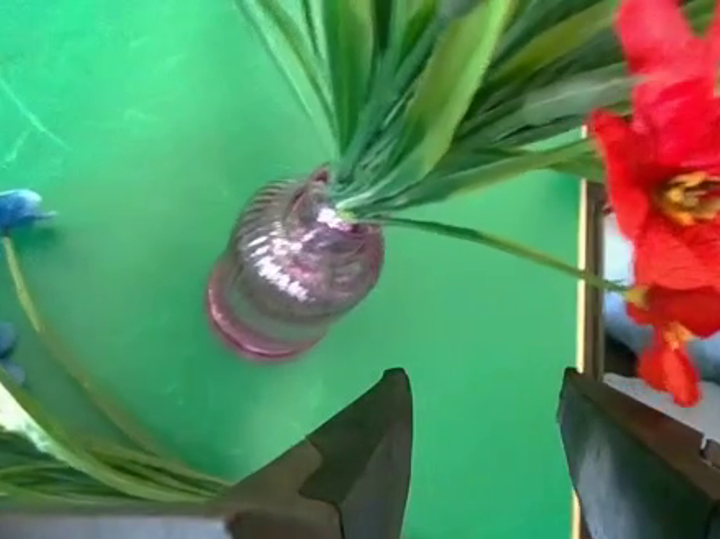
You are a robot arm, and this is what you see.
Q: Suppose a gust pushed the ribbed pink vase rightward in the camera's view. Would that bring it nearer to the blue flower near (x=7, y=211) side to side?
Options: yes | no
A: no
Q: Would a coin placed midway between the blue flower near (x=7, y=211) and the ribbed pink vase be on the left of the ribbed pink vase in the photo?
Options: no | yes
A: yes
